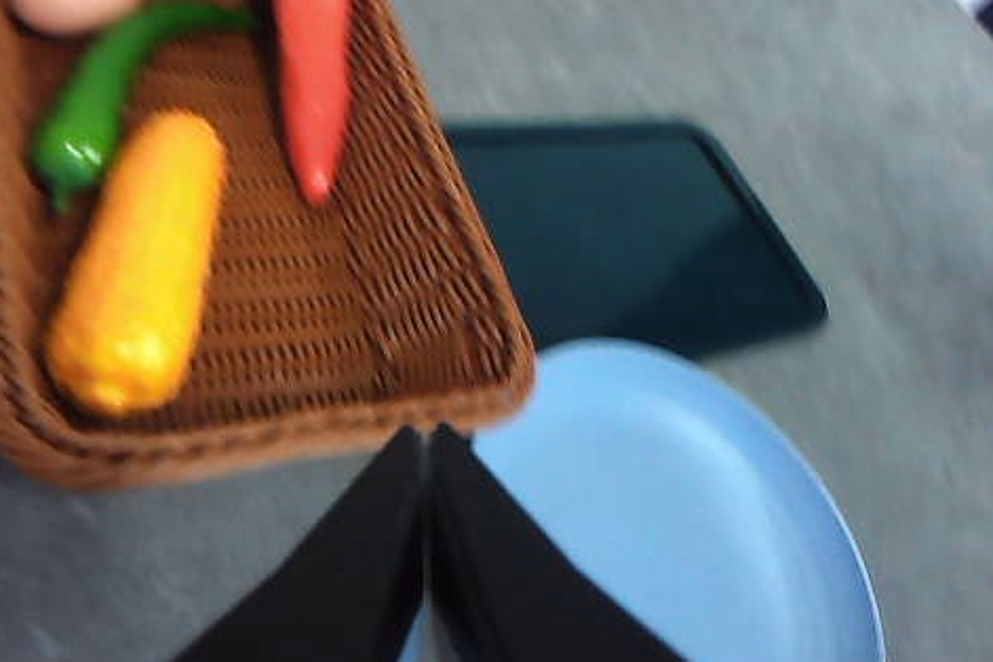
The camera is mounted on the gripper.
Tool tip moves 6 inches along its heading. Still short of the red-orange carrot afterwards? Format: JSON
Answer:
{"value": true}
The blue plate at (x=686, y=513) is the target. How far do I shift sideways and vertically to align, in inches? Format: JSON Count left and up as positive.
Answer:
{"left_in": -4.6, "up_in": -8.2}
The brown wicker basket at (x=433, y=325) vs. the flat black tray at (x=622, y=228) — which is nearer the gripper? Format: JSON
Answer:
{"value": "brown wicker basket"}
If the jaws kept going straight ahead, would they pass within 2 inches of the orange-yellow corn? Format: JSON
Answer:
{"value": false}
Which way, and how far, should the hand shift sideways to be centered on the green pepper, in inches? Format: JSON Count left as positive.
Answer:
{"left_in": 5.2}
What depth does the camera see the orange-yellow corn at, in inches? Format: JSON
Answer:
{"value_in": 13.1}
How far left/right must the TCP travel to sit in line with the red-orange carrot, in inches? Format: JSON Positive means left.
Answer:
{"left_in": 2.1}
